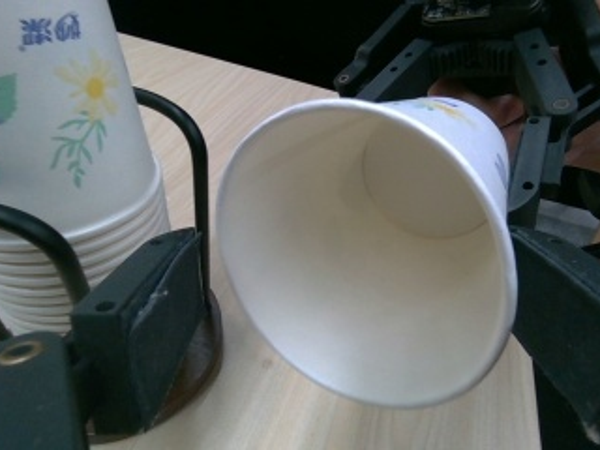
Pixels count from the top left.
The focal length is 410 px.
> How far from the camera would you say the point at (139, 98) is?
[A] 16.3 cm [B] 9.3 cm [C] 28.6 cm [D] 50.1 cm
A
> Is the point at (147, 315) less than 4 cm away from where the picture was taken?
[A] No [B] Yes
A
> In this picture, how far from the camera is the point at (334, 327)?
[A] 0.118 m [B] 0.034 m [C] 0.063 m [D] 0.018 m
A
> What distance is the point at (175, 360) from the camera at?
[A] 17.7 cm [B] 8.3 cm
B
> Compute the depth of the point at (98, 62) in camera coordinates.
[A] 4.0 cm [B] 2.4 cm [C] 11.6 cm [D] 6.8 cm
C
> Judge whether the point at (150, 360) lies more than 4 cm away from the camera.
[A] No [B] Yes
B
